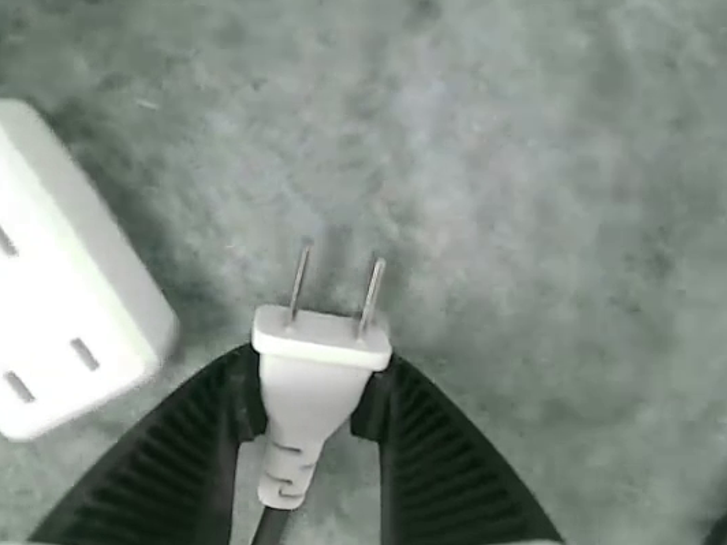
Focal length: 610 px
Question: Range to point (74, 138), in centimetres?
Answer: 10.4 cm

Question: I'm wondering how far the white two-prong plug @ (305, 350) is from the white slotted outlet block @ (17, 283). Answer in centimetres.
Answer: 4.7 cm

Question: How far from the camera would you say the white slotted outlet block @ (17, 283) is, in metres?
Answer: 0.093 m

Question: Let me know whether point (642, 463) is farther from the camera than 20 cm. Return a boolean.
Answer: false

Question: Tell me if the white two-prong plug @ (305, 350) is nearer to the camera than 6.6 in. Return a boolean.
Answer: true

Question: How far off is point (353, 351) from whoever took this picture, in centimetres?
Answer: 11.0 cm

